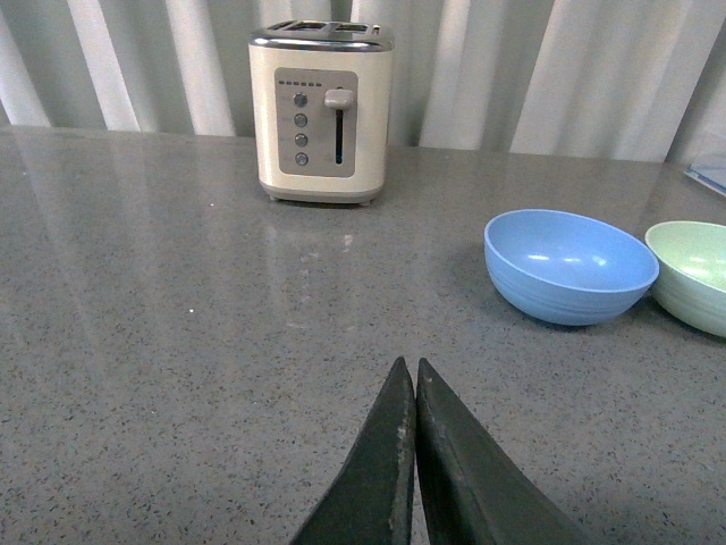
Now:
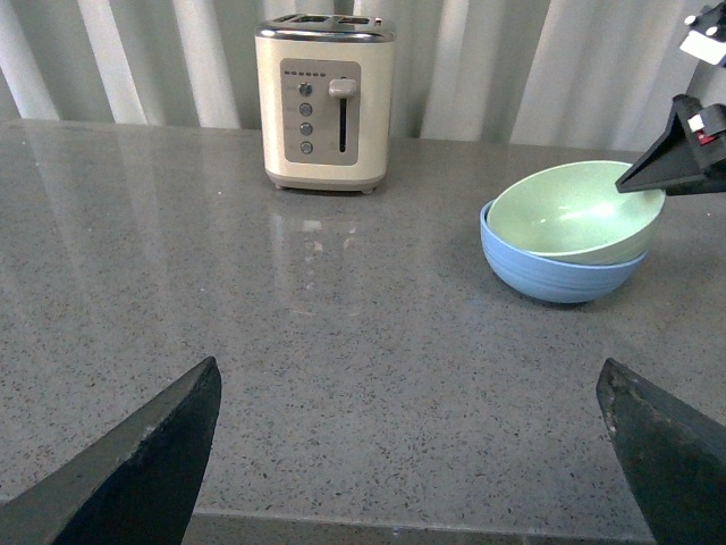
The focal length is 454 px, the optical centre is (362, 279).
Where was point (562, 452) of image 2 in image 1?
[569, 494]
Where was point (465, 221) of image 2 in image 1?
[465, 236]
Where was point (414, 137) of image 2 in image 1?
[412, 146]
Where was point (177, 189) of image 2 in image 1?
[168, 200]
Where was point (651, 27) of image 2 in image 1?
[655, 35]
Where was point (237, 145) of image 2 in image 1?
[231, 154]
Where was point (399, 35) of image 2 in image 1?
[398, 43]
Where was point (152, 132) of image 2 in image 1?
[145, 139]
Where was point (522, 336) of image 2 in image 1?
[525, 362]
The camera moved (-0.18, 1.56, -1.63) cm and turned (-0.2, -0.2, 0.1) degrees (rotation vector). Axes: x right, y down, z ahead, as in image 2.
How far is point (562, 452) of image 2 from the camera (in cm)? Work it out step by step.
In image 1: (569, 494)
Lens distortion: small
Without the rotation = (569, 494) rotated by (0.2, 0.2, -0.1) degrees = (571, 492)
Parallax in y = 492 - 452 = 40 px
Pixels from centre = 492 - 279 = 213 px
Depth = (focal length * move down - pixels from centre * move ahead) / parallax = (454 * 1.56 - 213 * (-1.63)) / 40 = (708.24 - (-347.19)) / 40 = 1055.43 / 40 = 26.4 cm
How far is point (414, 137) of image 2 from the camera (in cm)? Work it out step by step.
In image 1: (412, 146)
Lens distortion: small
Without the rotation = (412, 146) rotated by (0.2, 0.2, -0.1) degrees = (413, 144)
Parallax in y = 144 - 137 = 7 px, too small to triangulate
Estimated depth ≈ 79.1 cm
